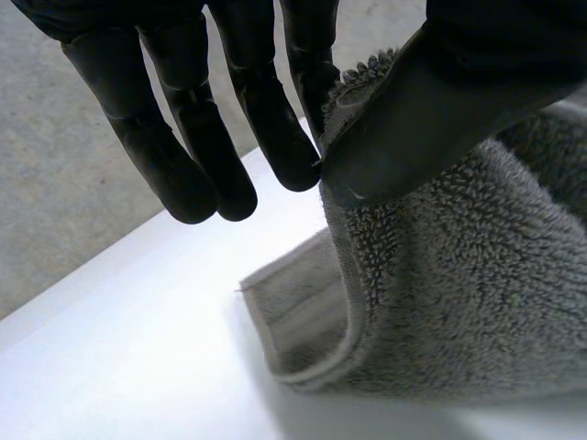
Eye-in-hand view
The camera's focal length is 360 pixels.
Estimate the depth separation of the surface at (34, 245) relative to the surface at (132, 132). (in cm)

approximately 47.8 cm

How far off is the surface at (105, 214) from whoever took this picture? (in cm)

approximately 63.8 cm

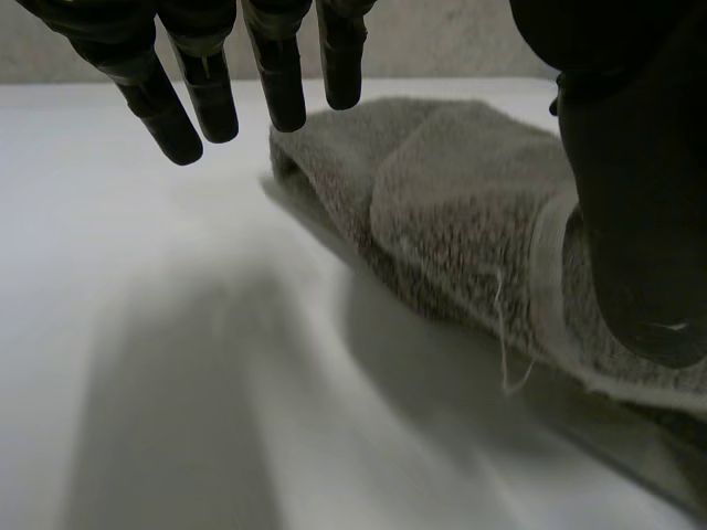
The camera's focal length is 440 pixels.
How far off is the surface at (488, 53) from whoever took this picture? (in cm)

approximately 85.0 cm

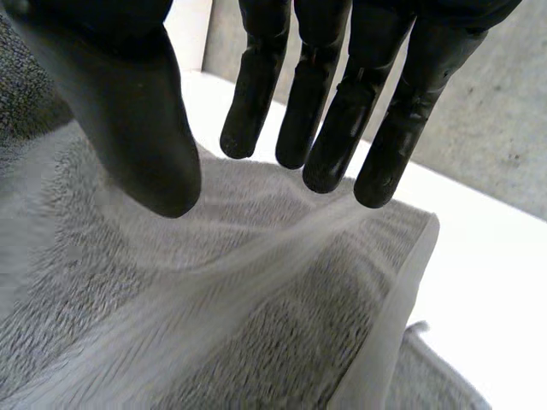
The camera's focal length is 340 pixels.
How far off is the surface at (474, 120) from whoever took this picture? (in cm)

approximately 58.2 cm

